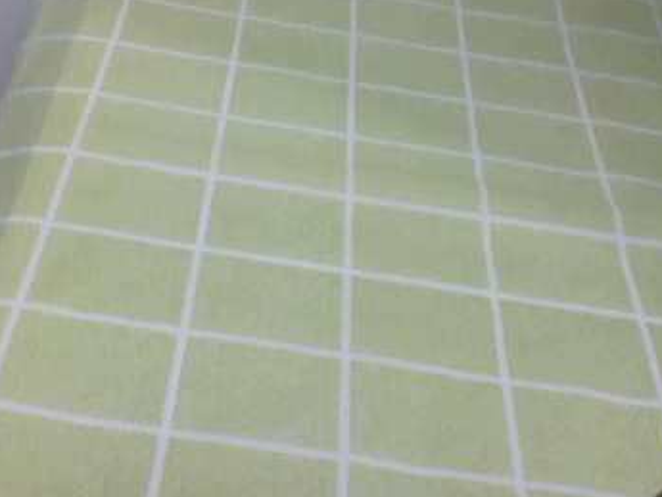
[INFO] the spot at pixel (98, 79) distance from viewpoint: 17.6 in.
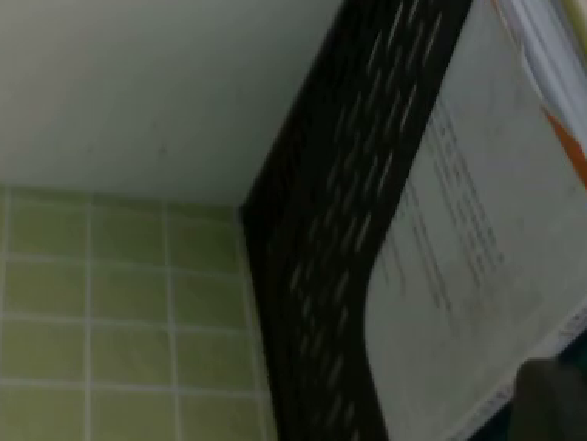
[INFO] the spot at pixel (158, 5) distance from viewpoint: 19.4 in.
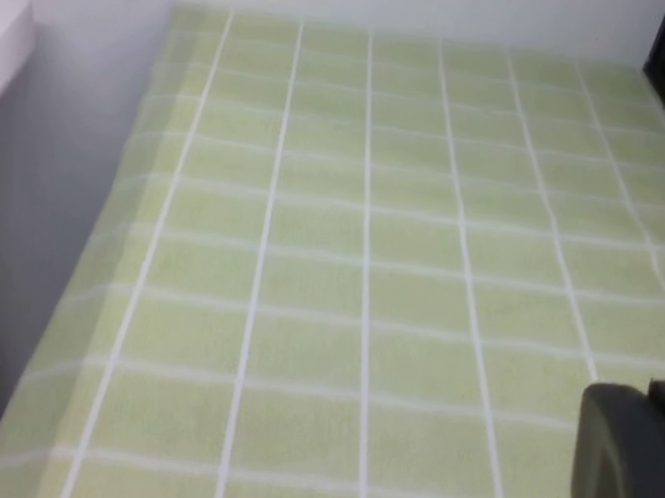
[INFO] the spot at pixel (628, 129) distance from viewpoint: 20.7 in.
